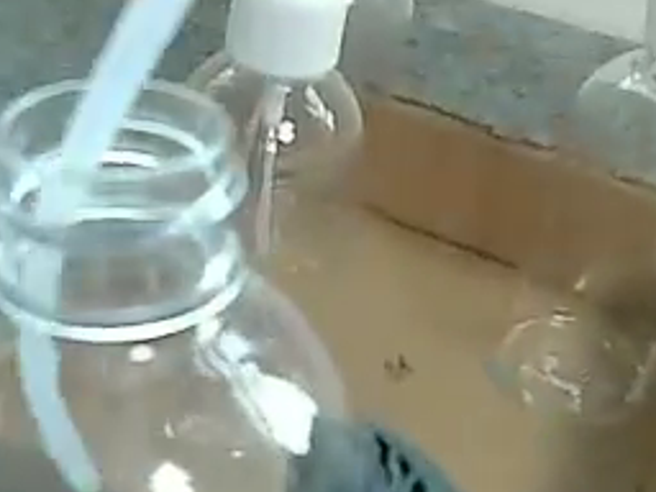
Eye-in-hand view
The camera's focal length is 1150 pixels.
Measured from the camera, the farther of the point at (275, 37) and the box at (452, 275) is the box at (452, 275).
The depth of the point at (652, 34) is 245 millimeters.
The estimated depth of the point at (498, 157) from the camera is 329 millimeters.
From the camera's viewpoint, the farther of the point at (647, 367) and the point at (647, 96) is the point at (647, 367).
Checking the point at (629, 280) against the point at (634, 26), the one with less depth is the point at (629, 280).
